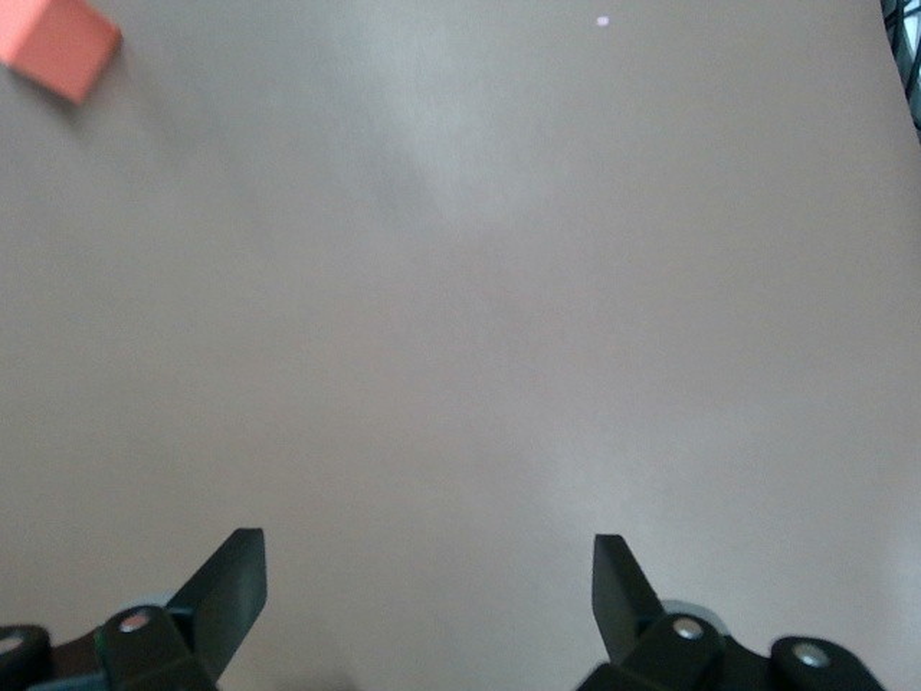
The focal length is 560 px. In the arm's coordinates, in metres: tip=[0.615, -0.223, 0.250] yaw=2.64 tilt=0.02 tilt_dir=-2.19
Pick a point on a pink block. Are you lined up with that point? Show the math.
Pink block: pixel (59, 43)
Spot straight below the gripper: (451, 411)
Gap right in the image ≈ -0.245 m
Gap up in the image ≈ 0.252 m
Image right, in the arm's axes = (cos(yaw), sin(yaw)) = (cos(2.64), sin(2.64)) = (-0.877, 0.481)
Image up, in the arm's axes = (-sin(yaw), cos(yaw)) = (-0.481, -0.877)
Move = gap right × image right + gap up × image up = -0.245 × (-0.877, 0.481) + 0.252 × (-0.481, -0.877) = (0.094, -0.339) m
Goal = tip + move = (0.615, -0.223) + (0.094, -0.339) = (0.709, -0.562) m
Distance to move = √(0.094² + (-0.339)²) = 0.352 m
Lined up (within 0.02 m)? 0.352 ≥ 0.02, so no
